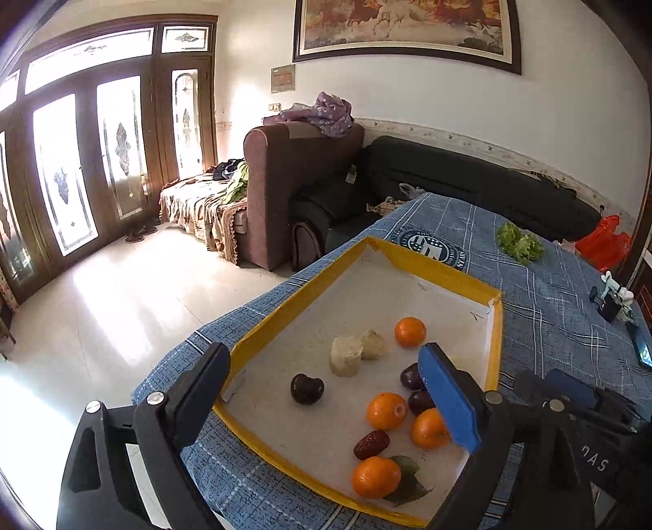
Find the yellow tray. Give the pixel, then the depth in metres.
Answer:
[432,267], 0.345 metres

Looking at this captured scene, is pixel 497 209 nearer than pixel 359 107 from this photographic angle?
Yes

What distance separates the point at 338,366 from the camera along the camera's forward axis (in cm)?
22.7

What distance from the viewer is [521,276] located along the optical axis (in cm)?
38.8

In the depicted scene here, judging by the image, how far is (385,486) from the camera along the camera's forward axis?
0.412ft

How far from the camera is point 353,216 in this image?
1423mm

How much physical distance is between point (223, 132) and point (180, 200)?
4.592 ft

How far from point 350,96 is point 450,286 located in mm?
1959

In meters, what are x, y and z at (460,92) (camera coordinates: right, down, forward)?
(0.920, -1.235, 1.181)

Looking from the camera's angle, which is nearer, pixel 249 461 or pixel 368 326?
pixel 249 461

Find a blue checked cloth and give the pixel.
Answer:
(550, 326)

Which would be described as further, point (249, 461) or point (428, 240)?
point (428, 240)

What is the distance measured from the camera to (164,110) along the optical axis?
1913 mm

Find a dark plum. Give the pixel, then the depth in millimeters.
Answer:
[307, 388], 198 millimeters

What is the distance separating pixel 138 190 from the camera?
2137mm

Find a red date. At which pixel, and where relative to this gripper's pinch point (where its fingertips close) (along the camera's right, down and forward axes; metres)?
(371, 443), offset (0.037, 0.099, 0.033)

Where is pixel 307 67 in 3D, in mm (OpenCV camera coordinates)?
(-160, -1853, 1669)

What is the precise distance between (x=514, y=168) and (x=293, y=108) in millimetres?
1501

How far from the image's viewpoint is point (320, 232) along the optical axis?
1394 mm

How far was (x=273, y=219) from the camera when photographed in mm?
1409

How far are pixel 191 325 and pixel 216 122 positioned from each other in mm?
2719
